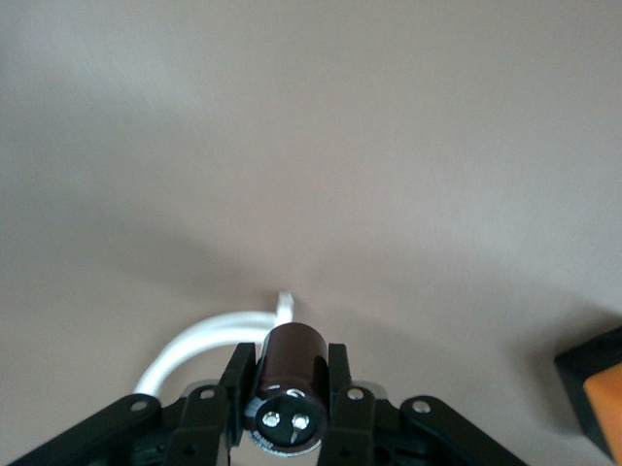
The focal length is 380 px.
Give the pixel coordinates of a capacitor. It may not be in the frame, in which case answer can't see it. x=292, y=368
